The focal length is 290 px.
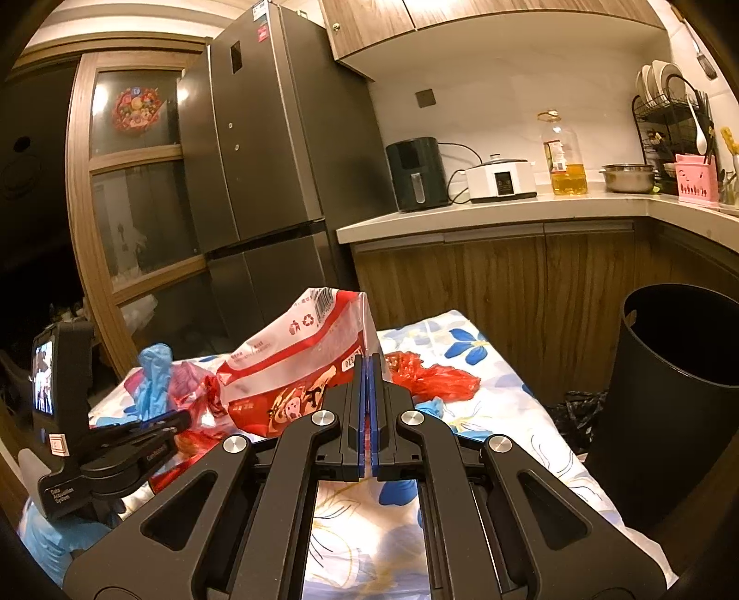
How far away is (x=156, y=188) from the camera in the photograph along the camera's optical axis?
101.1cm

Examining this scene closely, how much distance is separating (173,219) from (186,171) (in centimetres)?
25.4

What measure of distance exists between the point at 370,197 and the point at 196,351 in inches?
44.10

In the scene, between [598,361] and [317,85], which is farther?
[317,85]

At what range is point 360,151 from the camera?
42.17 inches

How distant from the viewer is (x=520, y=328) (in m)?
0.752

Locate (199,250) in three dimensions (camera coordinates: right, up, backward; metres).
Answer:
(-0.842, 0.219, -1.232)

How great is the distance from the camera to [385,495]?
17.2 cm

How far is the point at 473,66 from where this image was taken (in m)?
0.917

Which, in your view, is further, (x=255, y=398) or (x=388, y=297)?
(x=388, y=297)

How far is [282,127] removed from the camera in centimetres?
72.5

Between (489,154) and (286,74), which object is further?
(489,154)

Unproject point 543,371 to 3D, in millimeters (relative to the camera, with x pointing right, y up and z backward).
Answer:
(577, -254, -757)

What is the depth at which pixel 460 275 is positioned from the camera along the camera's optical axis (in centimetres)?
79.2

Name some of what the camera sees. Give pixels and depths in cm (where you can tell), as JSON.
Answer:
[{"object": "fridge", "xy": [276, 161], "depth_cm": 77.9}, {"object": "black trash bin", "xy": [669, 406]}, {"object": "crumpled red bag", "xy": [434, 378], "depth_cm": 28.0}, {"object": "blue glove", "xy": [432, 408]}, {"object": "counter", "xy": [508, 213], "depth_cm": 65.1}, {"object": "cloth", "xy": [485, 369], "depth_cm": 31.7}]

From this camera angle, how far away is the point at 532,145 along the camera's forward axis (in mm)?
950

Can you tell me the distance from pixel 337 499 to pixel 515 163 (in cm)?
102.0

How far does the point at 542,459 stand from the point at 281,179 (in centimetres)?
89.5
